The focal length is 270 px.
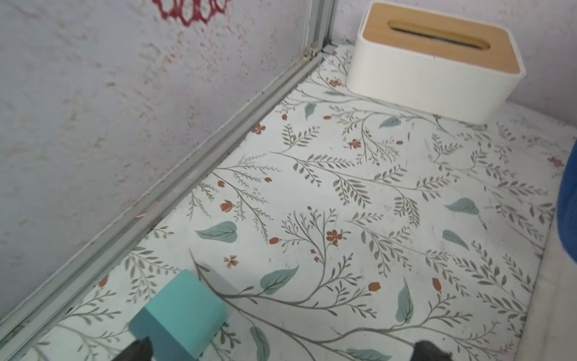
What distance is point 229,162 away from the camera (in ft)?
0.911

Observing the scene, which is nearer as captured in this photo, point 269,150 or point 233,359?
point 233,359

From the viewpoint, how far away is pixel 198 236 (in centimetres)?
22.4

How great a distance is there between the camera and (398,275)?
0.213 m

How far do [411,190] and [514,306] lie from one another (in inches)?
4.54

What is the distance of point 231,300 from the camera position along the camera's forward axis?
0.635 feet

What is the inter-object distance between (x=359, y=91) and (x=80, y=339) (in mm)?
357

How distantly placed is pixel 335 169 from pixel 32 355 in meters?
0.265

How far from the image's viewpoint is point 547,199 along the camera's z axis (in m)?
0.268

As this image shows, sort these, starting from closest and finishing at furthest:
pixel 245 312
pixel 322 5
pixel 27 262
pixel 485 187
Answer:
pixel 245 312
pixel 27 262
pixel 485 187
pixel 322 5

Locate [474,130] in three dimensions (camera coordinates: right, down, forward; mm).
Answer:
(222, -55, 333)

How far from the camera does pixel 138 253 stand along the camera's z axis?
210 mm

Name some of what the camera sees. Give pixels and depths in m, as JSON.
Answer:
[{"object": "teal block", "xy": [180, 322], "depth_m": 0.158}]

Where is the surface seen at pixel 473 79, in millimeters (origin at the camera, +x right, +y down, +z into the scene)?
(201, -101, 305)

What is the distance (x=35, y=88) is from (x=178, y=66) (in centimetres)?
12.0

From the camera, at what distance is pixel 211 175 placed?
26.4cm

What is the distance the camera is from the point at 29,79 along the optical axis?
0.177 m

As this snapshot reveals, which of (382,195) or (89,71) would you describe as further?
(382,195)
